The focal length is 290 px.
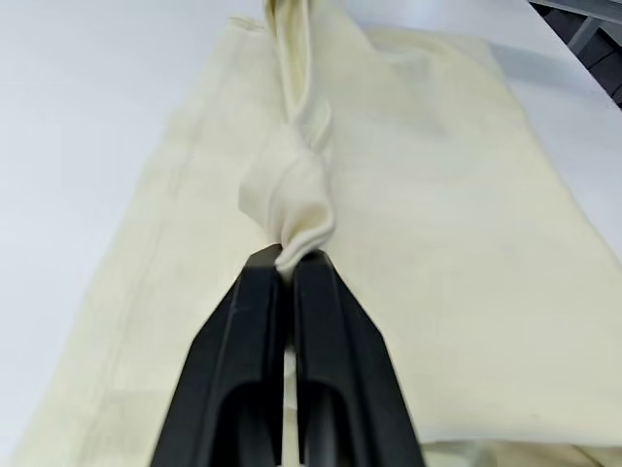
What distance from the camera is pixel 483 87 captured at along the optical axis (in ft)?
0.782

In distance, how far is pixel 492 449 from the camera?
0.344 feet

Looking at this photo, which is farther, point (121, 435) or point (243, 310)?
point (121, 435)

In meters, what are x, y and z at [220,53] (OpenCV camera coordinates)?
(-0.074, -0.159, 0.240)

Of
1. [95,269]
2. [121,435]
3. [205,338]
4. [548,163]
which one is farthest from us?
[548,163]

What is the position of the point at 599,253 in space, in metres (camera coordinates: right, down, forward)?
(0.160, 0.003, 0.163)

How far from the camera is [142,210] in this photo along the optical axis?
0.487 feet

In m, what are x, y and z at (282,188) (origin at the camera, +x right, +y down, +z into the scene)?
(-0.011, -0.023, 0.114)

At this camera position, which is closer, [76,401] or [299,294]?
[299,294]

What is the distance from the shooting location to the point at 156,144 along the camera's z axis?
0.180 metres

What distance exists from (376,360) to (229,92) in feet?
0.698

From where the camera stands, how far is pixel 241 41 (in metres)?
0.249

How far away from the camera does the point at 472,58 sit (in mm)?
258

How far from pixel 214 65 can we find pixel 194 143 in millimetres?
92

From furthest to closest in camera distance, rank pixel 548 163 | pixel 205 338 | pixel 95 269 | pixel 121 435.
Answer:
pixel 548 163, pixel 95 269, pixel 121 435, pixel 205 338

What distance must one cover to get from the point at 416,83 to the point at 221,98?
0.149 meters

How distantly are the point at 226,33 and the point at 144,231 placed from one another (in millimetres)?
216

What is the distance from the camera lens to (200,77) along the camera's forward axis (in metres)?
0.221

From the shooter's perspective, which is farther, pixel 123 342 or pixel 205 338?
pixel 123 342

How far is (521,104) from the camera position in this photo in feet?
0.822

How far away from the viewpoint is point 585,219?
0.576 ft

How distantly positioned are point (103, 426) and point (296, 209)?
0.319 ft

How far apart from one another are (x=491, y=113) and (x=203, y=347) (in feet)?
0.845
